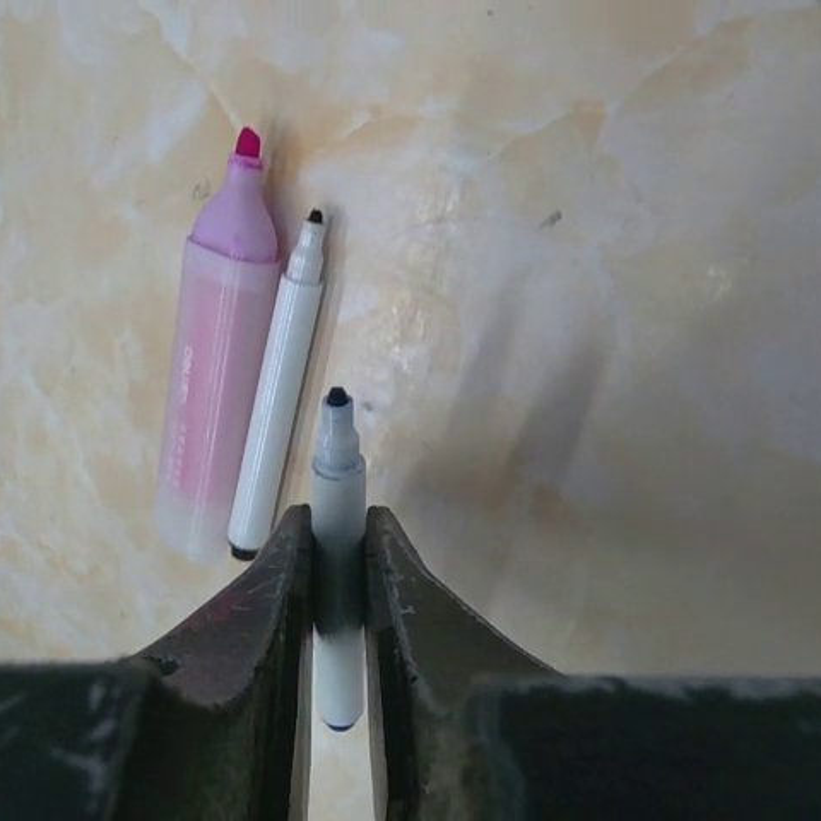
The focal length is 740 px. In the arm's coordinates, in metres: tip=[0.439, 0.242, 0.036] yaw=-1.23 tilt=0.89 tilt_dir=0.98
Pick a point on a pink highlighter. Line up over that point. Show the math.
Pink highlighter: pixel (211, 378)
Where the gripper would land: (386, 499)
Error right in the image ≈ -0.038 m
Error up in the image ≈ 0.025 m
Image right, in the arm's axes = (cos(yaw), sin(yaw)) = (cos(-1.23), sin(-1.23)) = (0.334, -0.942)
Image up, in the arm's axes = (-sin(yaw), cos(yaw)) = (0.942, 0.334)
Move = error right × image right + error up × image up = -0.038 × (0.334, -0.942) + 0.025 × (0.942, 0.334) = (0.011, 0.044) m
Goal = tip + move = (0.439, 0.242) + (0.011, 0.044) = (0.450, 0.286) m
Distance to move = √(0.011² + 0.044²) = 0.045 m
Lined up already (within 0.02 m)? 0.045 ≥ 0.02, so no
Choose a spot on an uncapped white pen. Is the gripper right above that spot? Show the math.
Uncapped white pen: pixel (336, 464)
Where the gripper would land: (386, 499)
Error right in the image ≈ 0.014 m (measured parallel to the ground, though from here the point appears left of the landing spot)
Error up in the image ≈ 0.017 m
Image right, in the arm's axes = (cos(yaw), sin(yaw)) = (cos(-1.23), sin(-1.23)) = (0.334, -0.942)
Image up, in the arm's axes = (-sin(yaw), cos(yaw)) = (0.942, 0.334)
Move = error right × image right + error up × image up = 0.014 × (0.334, -0.942) + 0.017 × (0.942, 0.334) = (0.021, -0.008) m
Goal = tip + move = (0.439, 0.242) + (0.021, -0.008) = (0.460, 0.234) m
Distance to move = √(0.021² + (-0.008)²) = 0.022 m
Lined up (within 0.02 m)? 0.022 ≥ 0.02, so no
